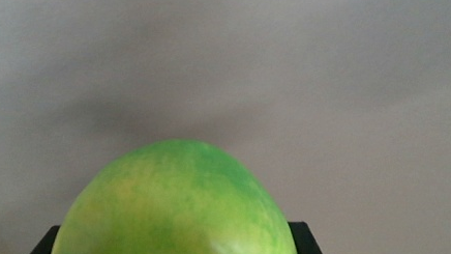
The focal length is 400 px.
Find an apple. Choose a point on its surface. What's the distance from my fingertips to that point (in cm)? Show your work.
Where the fingertips would meet: at (179, 233), depth ≈ 16.4 cm
Apple: at (175, 244), depth ≈ 10.7 cm
Ahead = object depth - fingertip depth = 10.7 - 16.4 = -5.7 cm
Right of the fingertips ≈ 0.3 cm
Down from the fingertips ≈ -1.8 cm
Total distance = √(ahead² + right² + down²) = √((-5.7)² + 0.3² + (-1.8)²) = 6.0 cm
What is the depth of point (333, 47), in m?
0.29
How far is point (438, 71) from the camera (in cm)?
29.3
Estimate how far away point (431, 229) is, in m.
0.34
